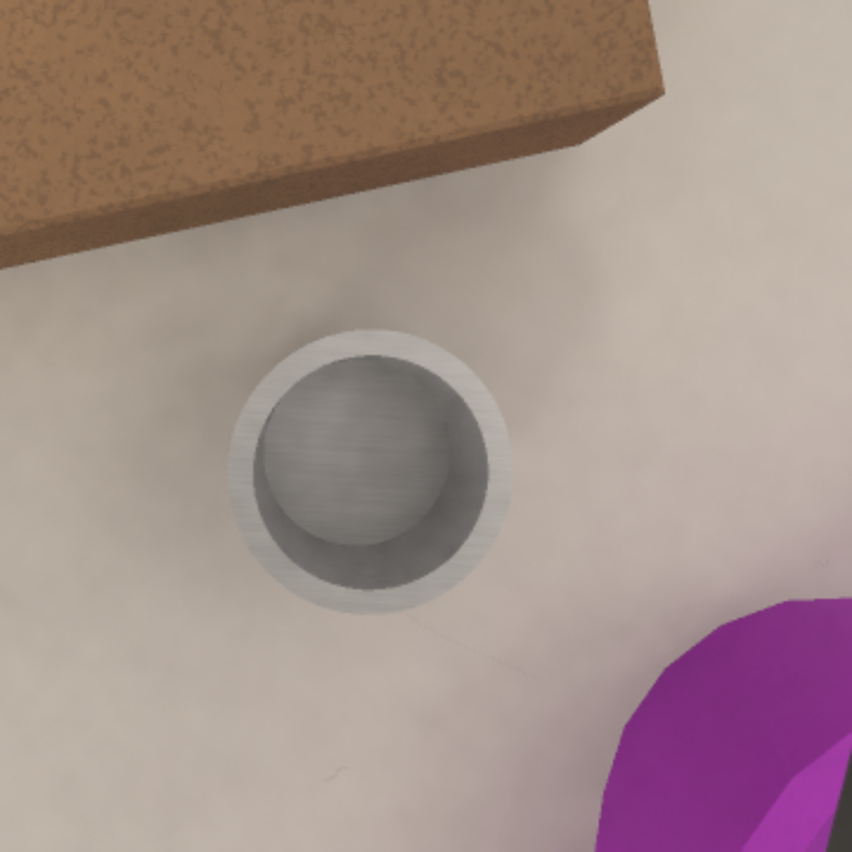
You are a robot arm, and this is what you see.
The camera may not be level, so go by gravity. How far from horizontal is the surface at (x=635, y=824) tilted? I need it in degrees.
Approximately 90°.
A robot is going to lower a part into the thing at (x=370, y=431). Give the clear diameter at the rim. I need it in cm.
Approximately 2.9cm.
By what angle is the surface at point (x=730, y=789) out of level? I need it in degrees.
Approximately 90°.
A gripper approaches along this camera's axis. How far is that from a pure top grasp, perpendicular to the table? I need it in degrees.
Approximately 9°.
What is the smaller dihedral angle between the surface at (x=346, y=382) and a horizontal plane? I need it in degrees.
Approximately 0°.
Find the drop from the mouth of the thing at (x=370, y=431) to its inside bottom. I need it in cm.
Approximately 2.3cm.
